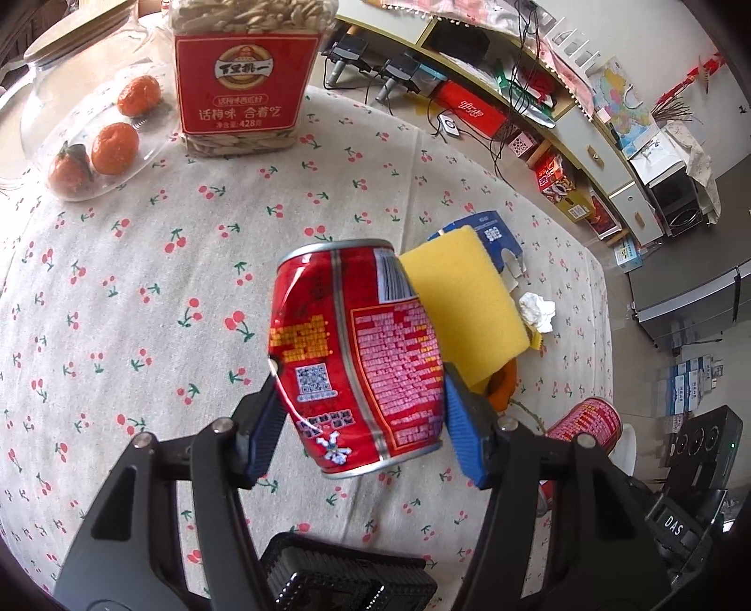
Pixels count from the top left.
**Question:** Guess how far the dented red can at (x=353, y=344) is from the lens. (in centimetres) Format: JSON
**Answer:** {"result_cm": 9.5}

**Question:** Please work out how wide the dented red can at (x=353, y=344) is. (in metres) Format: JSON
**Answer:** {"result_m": 0.058}

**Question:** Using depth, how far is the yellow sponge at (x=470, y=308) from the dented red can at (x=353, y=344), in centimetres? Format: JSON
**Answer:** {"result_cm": 8.4}

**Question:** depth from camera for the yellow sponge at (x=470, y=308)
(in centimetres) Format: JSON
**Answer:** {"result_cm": 15.1}

